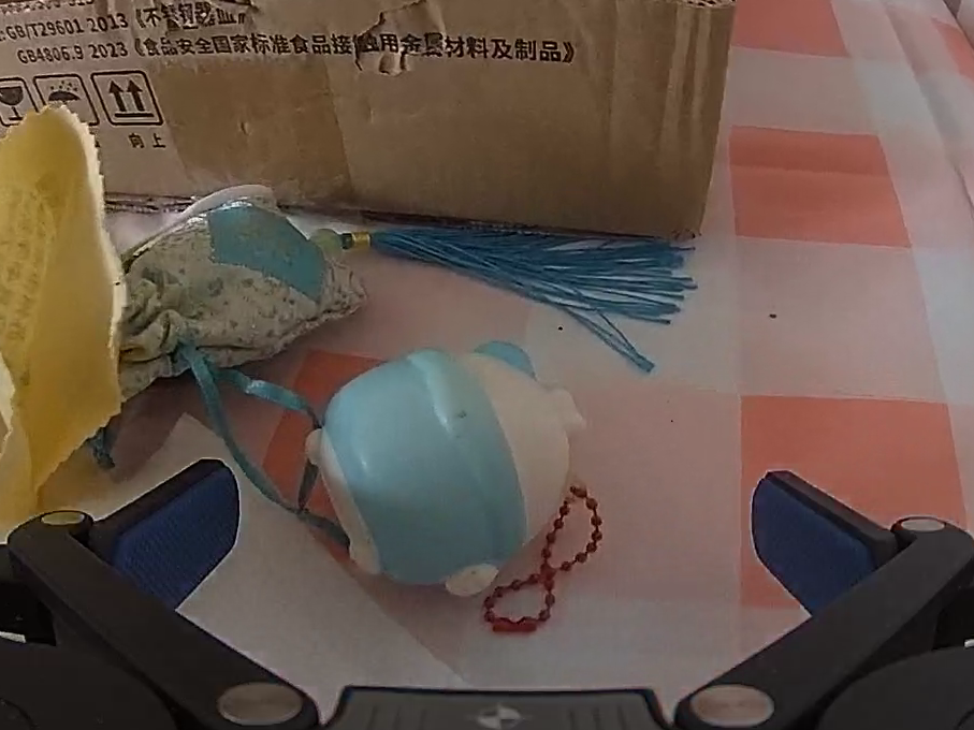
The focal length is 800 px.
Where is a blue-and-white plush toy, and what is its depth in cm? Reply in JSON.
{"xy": [451, 465], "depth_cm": 13.6}
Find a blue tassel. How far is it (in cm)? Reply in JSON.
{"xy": [522, 265], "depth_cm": 22.1}
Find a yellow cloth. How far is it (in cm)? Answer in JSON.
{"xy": [32, 281], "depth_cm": 13.8}
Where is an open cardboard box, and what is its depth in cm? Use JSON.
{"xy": [354, 88], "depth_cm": 19.6}
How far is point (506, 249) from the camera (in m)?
0.22
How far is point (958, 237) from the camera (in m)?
0.22
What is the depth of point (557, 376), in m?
0.20
